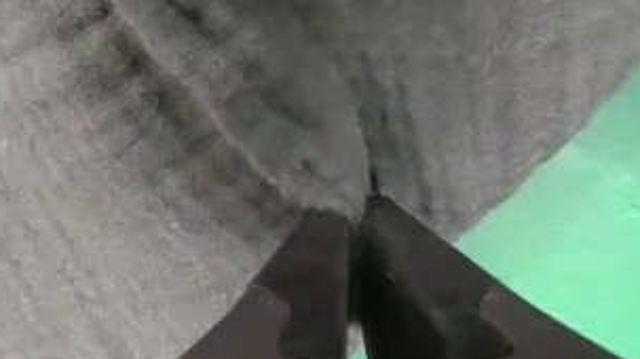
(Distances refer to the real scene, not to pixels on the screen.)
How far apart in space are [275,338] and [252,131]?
0.053m

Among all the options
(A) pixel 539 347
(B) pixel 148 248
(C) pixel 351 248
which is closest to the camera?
(A) pixel 539 347

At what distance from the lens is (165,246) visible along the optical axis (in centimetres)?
12.3

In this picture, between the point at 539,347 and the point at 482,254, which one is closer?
the point at 539,347

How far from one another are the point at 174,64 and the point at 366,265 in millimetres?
46

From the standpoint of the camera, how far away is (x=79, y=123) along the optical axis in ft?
0.380

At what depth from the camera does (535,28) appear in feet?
0.356

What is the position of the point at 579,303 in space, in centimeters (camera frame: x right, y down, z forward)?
(5.4, 2.5, 14.8)

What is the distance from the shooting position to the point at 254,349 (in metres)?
0.062

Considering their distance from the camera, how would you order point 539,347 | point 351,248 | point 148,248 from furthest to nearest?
1. point 148,248
2. point 351,248
3. point 539,347

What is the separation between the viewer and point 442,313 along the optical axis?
7.0 cm

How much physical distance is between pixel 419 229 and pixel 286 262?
0.020 m

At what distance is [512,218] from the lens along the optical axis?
0.144m

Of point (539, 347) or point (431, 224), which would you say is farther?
point (431, 224)

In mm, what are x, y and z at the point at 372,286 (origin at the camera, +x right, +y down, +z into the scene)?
(7, 13, 89)

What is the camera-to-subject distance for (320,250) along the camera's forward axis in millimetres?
85

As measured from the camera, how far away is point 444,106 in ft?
0.373

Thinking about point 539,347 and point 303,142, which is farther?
point 303,142

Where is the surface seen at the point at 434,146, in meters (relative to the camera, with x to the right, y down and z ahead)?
(0.019, -0.006, 0.117)

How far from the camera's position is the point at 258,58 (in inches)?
4.29

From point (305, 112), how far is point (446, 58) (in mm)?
24

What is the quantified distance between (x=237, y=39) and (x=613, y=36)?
0.060m
